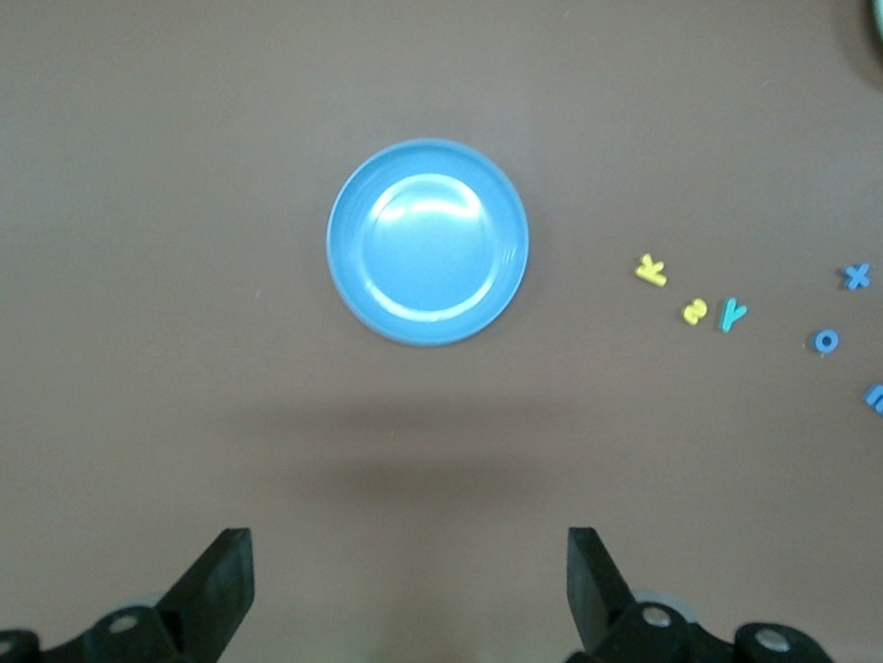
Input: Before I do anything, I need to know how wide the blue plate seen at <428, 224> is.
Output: About 19.7 cm, judging by the image.
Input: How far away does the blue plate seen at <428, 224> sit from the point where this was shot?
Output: Close to 53.9 cm.
